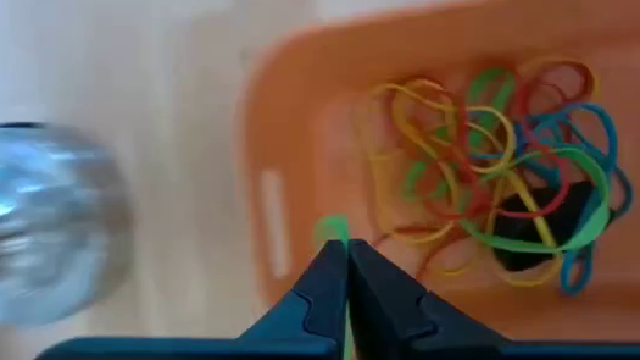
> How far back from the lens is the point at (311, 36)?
~14 centimeters.
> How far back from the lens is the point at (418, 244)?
~21 centimeters.
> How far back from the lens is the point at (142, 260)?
~25 centimeters.
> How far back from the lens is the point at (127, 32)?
~24 centimeters.
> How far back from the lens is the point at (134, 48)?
~24 centimeters.
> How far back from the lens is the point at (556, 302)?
~20 centimeters.
